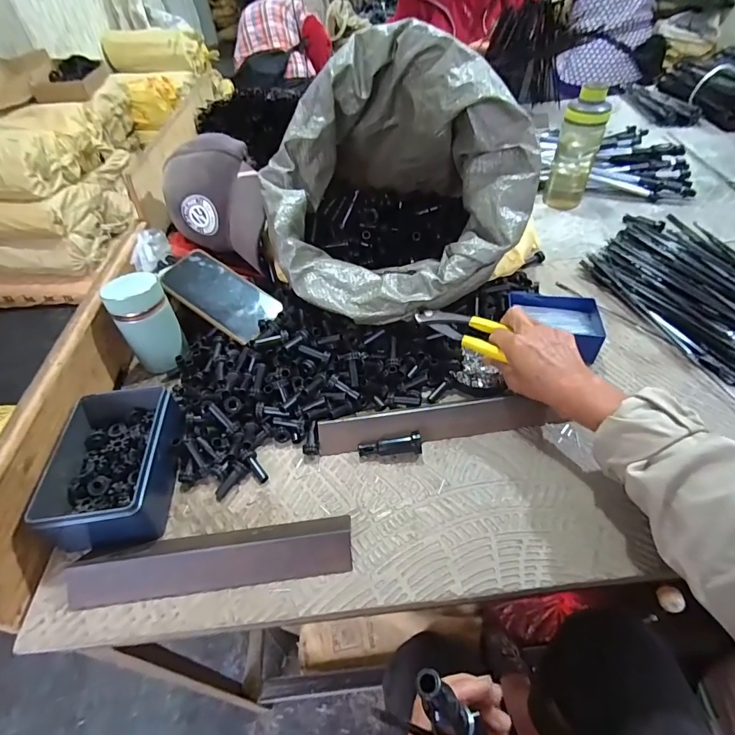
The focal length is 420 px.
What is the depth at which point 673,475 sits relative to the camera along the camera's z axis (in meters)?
0.316

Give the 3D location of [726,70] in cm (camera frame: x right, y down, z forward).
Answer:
(94.5, -78.0, 110.8)

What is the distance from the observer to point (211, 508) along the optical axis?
42.1cm

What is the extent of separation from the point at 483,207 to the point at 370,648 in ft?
3.020

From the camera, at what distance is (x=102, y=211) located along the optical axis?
2.290 meters

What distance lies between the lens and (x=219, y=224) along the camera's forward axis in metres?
0.603

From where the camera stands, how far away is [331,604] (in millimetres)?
351

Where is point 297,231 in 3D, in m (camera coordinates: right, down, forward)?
(-0.088, -0.170, 0.528)

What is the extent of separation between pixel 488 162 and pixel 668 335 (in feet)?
1.058

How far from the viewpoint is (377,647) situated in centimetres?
92.2

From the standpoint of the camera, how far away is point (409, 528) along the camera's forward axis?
0.392 metres

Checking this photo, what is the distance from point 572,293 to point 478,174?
0.249 metres

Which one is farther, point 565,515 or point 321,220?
point 321,220

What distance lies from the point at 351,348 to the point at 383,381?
2.17 inches

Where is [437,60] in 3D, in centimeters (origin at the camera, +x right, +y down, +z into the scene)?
(7.8, -34.5, 47.3)

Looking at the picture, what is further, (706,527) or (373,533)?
(373,533)

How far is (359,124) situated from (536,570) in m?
0.568

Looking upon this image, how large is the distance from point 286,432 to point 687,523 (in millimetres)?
359

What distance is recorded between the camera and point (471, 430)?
459mm

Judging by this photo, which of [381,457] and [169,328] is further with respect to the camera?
[169,328]

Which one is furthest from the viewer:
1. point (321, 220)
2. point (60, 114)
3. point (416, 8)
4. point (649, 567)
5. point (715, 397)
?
point (60, 114)

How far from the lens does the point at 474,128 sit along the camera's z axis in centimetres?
48.2

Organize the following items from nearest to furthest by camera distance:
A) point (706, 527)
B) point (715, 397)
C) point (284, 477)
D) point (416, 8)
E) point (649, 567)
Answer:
point (706, 527) < point (649, 567) < point (284, 477) < point (715, 397) < point (416, 8)
